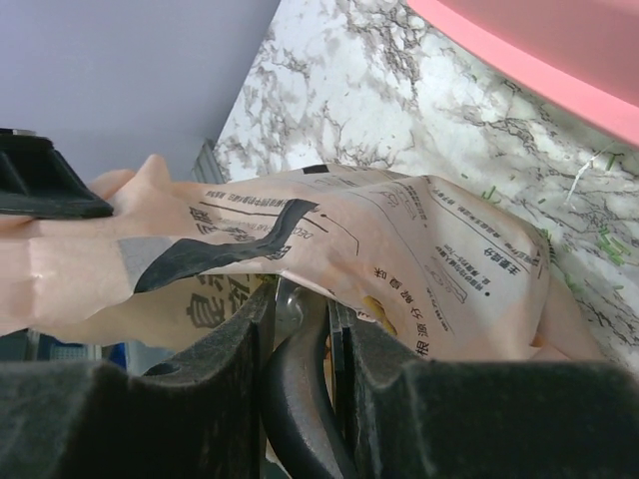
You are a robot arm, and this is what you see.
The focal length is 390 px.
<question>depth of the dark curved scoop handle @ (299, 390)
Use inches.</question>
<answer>approx. 3.6 inches</answer>
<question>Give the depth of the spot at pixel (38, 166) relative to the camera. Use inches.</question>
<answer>approx. 7.9 inches</answer>
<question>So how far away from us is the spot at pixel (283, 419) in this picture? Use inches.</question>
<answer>approx. 3.4 inches</answer>
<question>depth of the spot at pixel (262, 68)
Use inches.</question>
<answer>approx. 24.1 inches</answer>
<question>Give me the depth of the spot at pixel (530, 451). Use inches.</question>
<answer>approx. 1.2 inches</answer>
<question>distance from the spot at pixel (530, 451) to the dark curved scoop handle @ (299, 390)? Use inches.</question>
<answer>approx. 2.7 inches</answer>
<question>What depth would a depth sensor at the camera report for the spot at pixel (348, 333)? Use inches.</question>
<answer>approx. 3.8 inches</answer>
